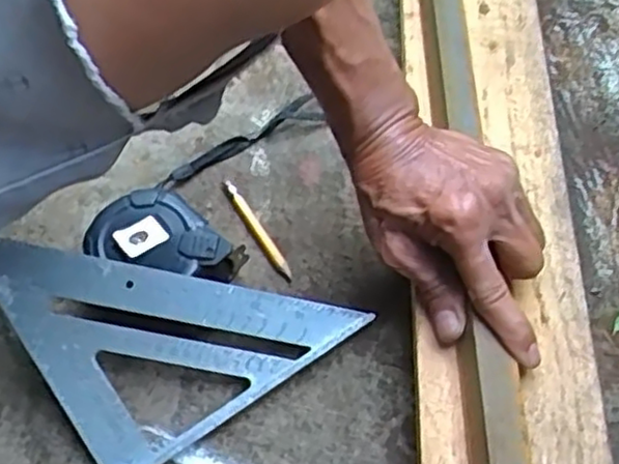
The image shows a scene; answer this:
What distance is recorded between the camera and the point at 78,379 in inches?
16.84

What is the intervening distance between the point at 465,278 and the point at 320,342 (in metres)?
0.106

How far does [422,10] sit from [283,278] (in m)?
0.228

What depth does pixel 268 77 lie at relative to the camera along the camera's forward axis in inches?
22.75

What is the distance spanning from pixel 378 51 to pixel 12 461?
31.8 centimetres

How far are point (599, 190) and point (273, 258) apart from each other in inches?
9.31

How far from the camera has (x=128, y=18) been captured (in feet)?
0.710

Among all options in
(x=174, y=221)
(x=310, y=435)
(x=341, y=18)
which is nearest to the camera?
(x=341, y=18)

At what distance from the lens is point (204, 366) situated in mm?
438

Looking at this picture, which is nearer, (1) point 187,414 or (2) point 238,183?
(1) point 187,414

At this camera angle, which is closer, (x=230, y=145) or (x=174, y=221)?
(x=174, y=221)

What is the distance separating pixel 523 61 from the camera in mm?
523

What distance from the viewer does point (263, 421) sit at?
1.446 ft

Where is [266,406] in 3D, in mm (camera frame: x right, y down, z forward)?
(-26, 107, 445)

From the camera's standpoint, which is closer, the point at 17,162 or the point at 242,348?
the point at 17,162

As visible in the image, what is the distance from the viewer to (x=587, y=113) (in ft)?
1.789

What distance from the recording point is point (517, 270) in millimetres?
405

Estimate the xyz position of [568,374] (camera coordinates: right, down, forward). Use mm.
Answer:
(147, 81, 403)

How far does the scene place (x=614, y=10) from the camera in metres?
0.602

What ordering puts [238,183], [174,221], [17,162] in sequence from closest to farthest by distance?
[17,162]
[174,221]
[238,183]

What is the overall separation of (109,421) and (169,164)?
0.644ft

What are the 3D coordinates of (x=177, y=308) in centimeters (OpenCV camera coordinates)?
(-7.9, 4.6, 44.8)
